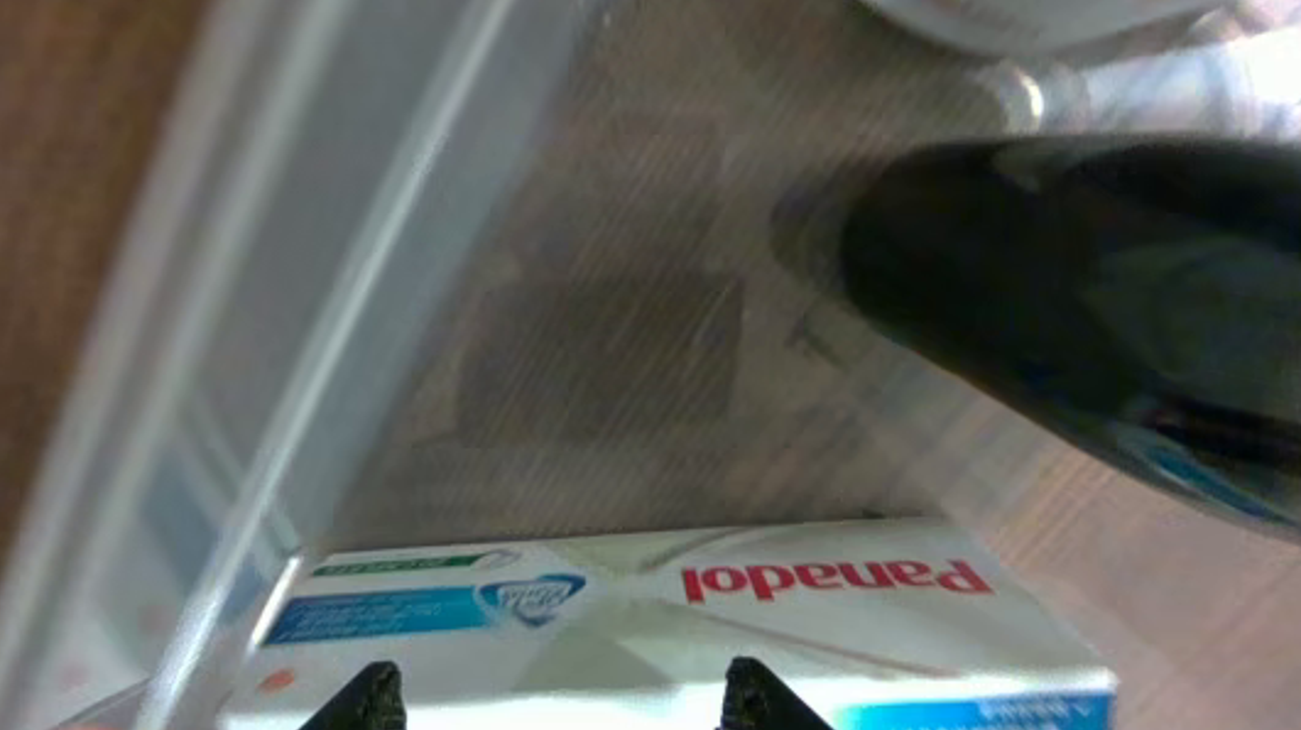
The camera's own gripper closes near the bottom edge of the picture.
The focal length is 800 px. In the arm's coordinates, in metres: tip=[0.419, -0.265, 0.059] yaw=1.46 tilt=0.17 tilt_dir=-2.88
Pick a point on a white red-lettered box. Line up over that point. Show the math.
White red-lettered box: pixel (564, 640)
Where the gripper would land: (575, 599)
Offset right in the picture ≈ -0.002 m
Offset up in the picture ≈ -0.004 m
Picture right, in the arm's axes = (cos(yaw), sin(yaw)) = (cos(1.46), sin(1.46)) = (0.111, 0.994)
Picture up, in the arm's axes = (-sin(yaw), cos(yaw)) = (-0.994, 0.111)
Move = offset right × picture right + offset up × picture up = -0.002 × (0.111, 0.994) + (-0.004) × (-0.994, 0.111) = (0.004, -0.002) m
Target = tip + move = (0.419, -0.265) + (0.004, -0.002) = (0.423, -0.267) m
Length of the move = √(0.004² + (-0.002)²) = 0.004 m
Lined up before moving (within 0.02 m)? 0.004 < 0.02, so yes
